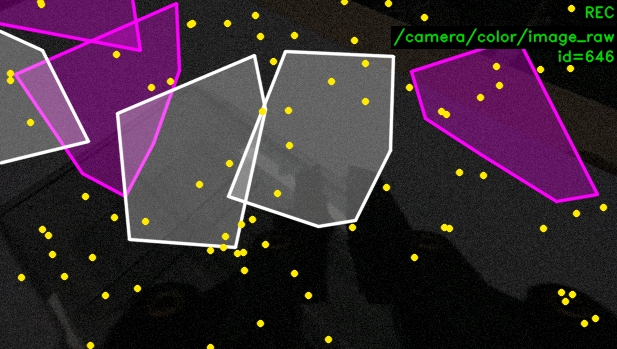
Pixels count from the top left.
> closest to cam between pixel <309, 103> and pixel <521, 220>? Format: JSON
{"result": "pixel <521, 220>"}
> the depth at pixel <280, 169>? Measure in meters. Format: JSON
{"result_m": 0.219}
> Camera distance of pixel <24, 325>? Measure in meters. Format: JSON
{"result_m": 0.170}
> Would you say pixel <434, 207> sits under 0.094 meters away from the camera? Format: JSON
{"result": false}
